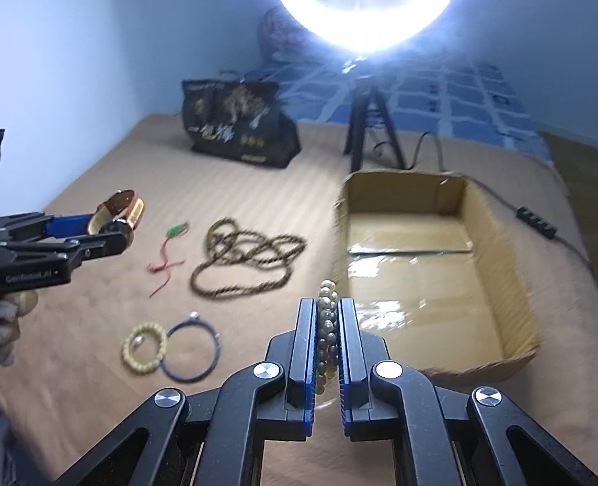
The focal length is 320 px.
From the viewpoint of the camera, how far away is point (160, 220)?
0.462 metres

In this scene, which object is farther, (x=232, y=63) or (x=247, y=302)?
(x=232, y=63)

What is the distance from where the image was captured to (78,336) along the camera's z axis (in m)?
0.321

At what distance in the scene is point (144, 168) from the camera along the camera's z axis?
1.940 ft

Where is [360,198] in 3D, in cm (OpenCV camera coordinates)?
(8.1, -5.8, 41.3)

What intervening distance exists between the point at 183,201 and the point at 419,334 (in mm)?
396

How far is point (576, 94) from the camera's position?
3.484 feet

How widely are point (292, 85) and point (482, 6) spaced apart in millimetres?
1082

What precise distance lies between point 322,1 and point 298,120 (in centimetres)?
35.4

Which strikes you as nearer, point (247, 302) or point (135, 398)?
point (135, 398)

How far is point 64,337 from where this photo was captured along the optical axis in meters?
0.320

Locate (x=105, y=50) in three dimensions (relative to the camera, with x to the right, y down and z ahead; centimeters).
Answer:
(-47.4, -44.4, 56.2)

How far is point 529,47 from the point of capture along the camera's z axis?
104.6 centimetres

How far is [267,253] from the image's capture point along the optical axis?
15.57 inches

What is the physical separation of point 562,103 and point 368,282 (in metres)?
1.702

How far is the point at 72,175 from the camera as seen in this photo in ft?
1.958
